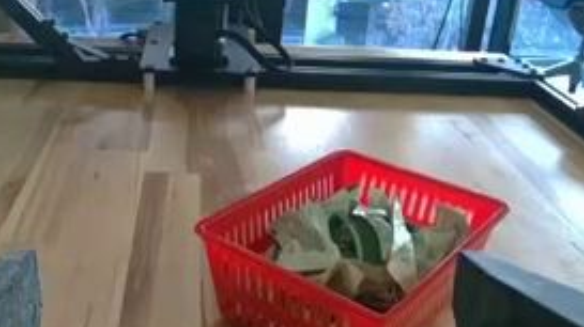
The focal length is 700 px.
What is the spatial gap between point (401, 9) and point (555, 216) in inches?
104.02

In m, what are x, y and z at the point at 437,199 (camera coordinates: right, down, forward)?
(0.083, 0.021, 0.421)

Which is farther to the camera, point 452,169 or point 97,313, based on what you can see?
point 452,169

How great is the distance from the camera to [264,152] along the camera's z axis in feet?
1.932

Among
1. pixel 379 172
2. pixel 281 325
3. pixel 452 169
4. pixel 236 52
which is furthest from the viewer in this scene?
pixel 236 52

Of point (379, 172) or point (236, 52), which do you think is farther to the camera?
point (236, 52)

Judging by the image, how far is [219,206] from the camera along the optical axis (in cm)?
49.6

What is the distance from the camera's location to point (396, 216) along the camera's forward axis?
386mm

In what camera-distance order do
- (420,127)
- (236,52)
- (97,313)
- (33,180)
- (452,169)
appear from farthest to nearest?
1. (236,52)
2. (420,127)
3. (452,169)
4. (33,180)
5. (97,313)

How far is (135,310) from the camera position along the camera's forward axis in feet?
1.230

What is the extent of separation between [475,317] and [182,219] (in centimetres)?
38.1

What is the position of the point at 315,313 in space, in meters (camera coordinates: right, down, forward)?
(0.010, 0.069, 0.324)

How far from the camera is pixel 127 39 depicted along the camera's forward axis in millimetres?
776

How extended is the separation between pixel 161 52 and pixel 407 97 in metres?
0.267

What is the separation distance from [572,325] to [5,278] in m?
0.070

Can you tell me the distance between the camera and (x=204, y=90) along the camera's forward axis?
0.721 meters

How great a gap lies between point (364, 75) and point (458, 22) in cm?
244.9

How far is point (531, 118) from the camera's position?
2.411 feet

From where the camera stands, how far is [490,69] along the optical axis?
836mm

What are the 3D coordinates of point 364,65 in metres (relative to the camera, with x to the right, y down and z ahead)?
(0.080, -0.113, 0.813)

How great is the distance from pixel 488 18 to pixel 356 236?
2.937 metres

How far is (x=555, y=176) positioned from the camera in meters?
0.606
